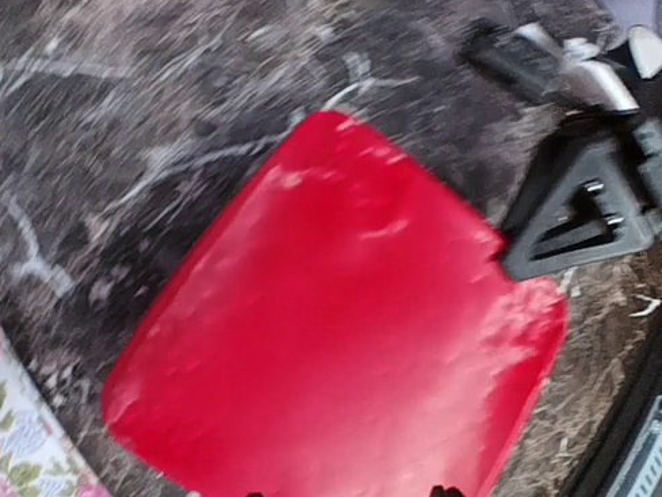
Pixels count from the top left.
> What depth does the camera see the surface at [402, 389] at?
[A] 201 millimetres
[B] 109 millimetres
A
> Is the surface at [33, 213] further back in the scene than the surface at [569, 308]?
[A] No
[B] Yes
A
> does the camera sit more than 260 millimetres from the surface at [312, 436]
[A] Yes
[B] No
B
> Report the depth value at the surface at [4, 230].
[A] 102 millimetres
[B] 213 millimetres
B
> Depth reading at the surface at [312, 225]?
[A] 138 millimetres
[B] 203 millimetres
B
